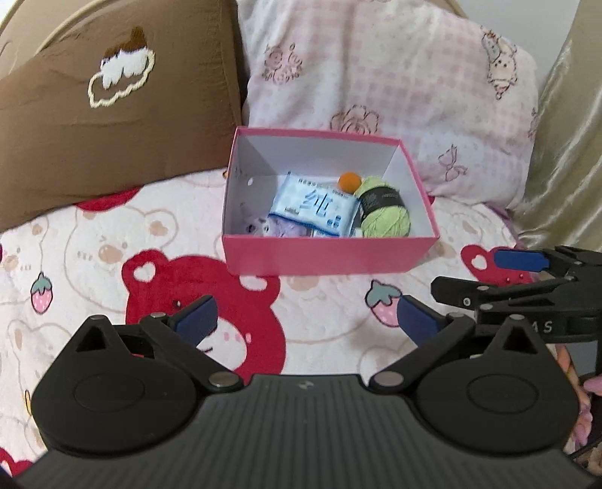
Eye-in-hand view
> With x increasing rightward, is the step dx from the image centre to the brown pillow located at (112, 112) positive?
no
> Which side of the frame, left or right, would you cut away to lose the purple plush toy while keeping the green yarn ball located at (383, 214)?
left
